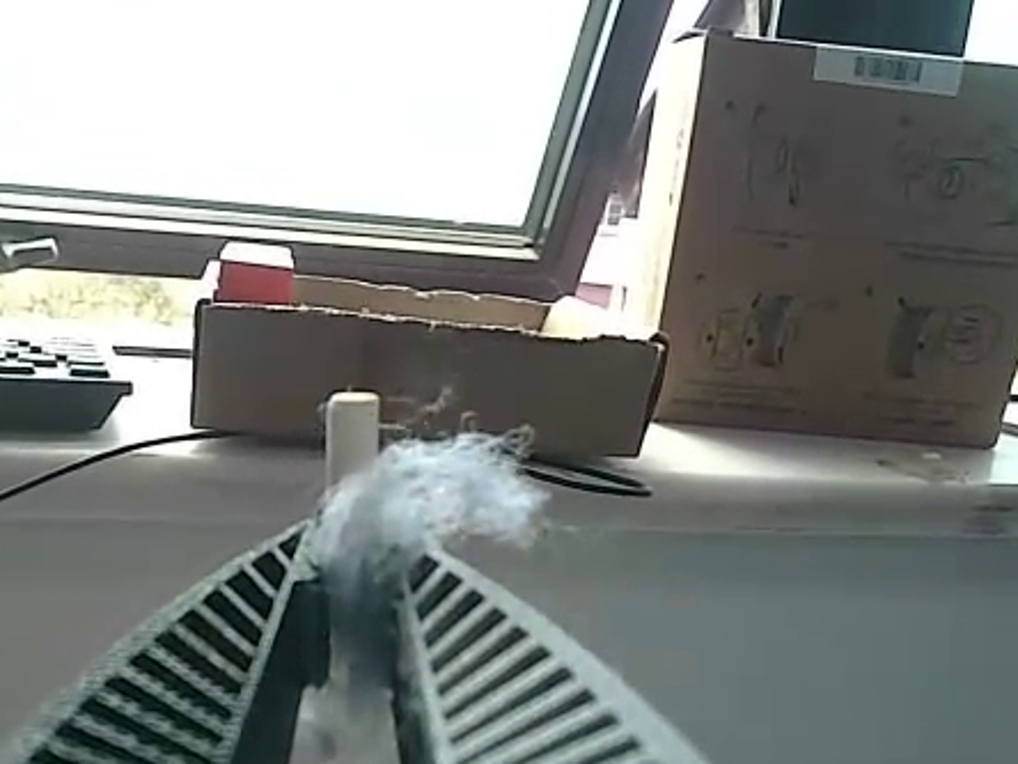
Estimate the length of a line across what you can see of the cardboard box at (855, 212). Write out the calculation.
Actual size ≈ 17.0 cm
Edge pixels: (832, 431), (873, 50)
Size in pixels = √((873 − 832)² + (431 − 50)²) = 383 px
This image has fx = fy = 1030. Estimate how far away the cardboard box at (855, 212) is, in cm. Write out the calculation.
Distance = focal length × actual size ÷ size in pixels = 1030 × 17.0 ÷ 383 = 45.7 cm
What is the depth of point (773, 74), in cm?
44.9
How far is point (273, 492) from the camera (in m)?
0.393
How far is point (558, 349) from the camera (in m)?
0.389
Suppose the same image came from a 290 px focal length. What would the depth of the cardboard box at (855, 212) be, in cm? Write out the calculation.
Distance = focal length × actual size ÷ size in pixels = 290 × 17.0 ÷ 383 = 12.9 cm
